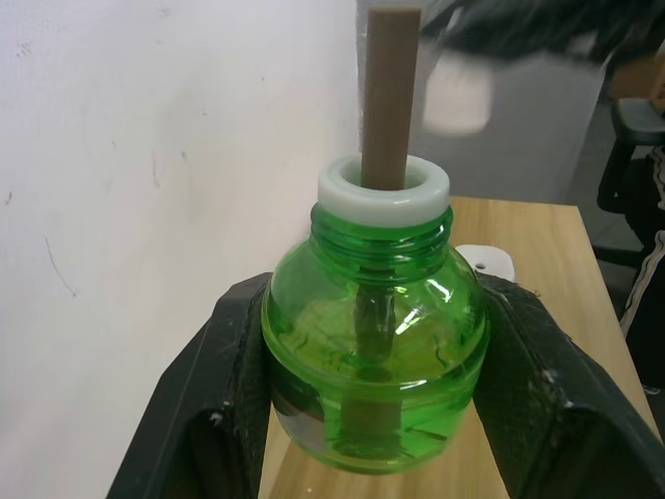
est. length of the green bottle	0.058 meters
the green bottle width estimate	0.040 meters
camera depth of the green bottle	0.066 meters
the white ribbed cap seen at (417, 205) z-depth	0.062 meters
